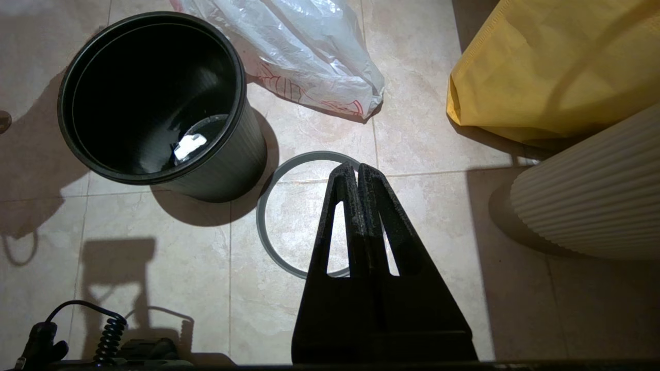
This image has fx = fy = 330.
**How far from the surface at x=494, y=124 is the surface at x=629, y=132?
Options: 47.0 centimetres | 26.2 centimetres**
26.2 centimetres

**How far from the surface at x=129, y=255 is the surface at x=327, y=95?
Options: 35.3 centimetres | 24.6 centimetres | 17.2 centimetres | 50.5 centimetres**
50.5 centimetres

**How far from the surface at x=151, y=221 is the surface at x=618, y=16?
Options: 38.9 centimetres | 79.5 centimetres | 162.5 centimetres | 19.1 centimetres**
79.5 centimetres

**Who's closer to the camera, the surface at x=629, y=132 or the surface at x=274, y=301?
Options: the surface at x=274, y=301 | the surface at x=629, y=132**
the surface at x=629, y=132

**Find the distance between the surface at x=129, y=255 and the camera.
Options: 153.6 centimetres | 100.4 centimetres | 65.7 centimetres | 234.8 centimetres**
65.7 centimetres

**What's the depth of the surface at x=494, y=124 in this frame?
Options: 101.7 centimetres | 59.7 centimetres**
59.7 centimetres

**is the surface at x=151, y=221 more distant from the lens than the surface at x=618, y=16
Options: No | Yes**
Yes

